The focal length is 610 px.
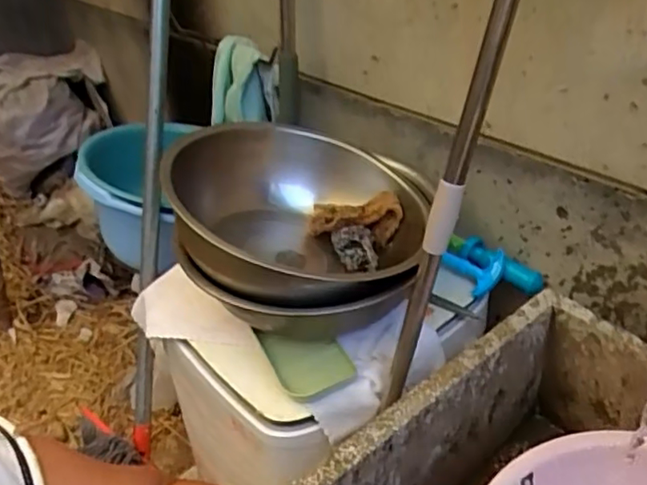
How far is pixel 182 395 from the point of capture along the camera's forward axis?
3.218 feet

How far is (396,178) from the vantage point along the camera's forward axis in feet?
3.023

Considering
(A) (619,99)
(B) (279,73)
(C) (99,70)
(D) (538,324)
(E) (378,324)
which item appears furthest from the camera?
(C) (99,70)

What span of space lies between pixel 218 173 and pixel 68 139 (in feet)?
4.178

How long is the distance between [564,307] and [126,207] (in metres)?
0.714

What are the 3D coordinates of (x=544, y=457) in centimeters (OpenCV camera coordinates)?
(24.3, 23.6, 65.5)

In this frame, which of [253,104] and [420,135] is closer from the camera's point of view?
[420,135]

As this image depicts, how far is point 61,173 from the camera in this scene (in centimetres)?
200.0

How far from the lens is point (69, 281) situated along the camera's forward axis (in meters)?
1.965

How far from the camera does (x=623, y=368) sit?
719 mm

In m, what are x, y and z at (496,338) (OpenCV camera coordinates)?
(0.202, 0.112, 0.701)

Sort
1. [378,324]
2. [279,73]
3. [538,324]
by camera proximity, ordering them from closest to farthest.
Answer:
1. [538,324]
2. [378,324]
3. [279,73]

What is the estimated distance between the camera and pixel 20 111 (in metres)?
1.859

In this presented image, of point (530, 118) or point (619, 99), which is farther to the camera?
point (530, 118)

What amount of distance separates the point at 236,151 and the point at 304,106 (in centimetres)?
22.8

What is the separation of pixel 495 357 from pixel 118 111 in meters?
1.577

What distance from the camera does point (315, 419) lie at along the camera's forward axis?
0.745 meters

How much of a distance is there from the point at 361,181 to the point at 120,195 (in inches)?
16.35

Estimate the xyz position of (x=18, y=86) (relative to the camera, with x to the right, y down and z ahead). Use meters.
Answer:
(-0.961, -0.494, 1.990)

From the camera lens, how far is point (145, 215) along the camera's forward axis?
102.7 centimetres

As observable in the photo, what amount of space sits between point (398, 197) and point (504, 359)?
0.293 m

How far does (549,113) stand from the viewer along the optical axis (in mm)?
759

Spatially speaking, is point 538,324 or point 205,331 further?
point 205,331
